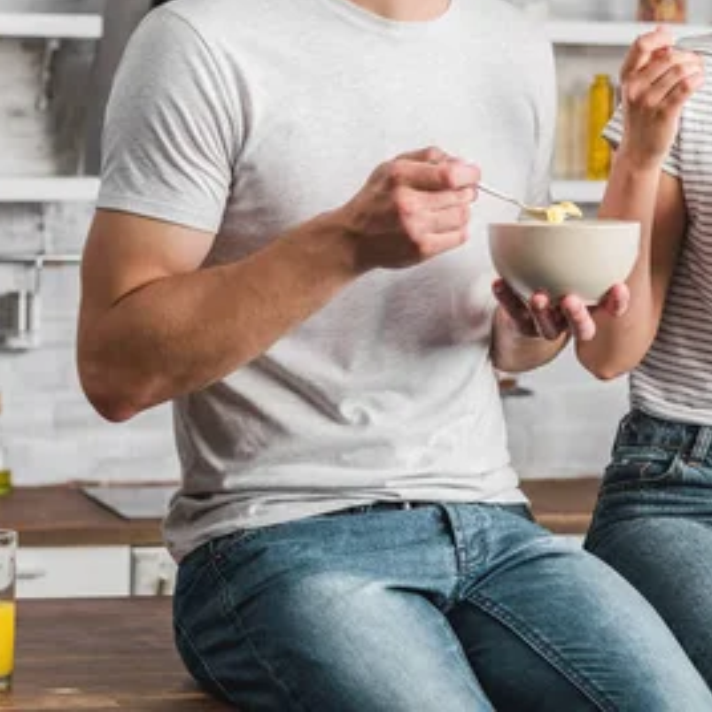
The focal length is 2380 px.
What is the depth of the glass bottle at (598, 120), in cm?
497.3
